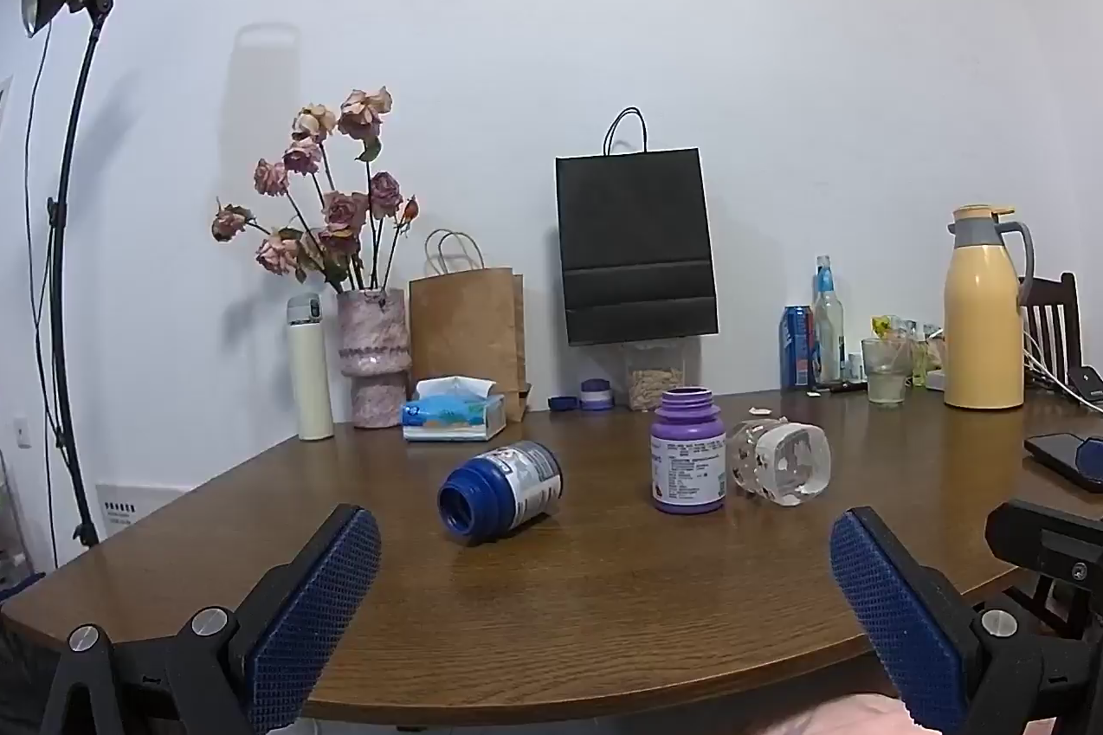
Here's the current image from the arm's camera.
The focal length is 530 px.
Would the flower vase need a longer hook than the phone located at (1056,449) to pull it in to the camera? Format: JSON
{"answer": "yes"}
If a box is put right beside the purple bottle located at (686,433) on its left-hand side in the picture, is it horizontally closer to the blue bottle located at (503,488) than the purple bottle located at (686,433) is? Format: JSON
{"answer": "yes"}
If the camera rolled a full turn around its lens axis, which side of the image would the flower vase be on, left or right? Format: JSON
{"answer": "left"}
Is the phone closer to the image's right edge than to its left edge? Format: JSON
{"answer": "yes"}
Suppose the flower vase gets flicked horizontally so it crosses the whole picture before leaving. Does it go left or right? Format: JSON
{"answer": "right"}
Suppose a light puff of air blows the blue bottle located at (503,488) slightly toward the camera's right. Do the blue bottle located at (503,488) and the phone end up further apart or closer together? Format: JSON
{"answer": "closer together"}
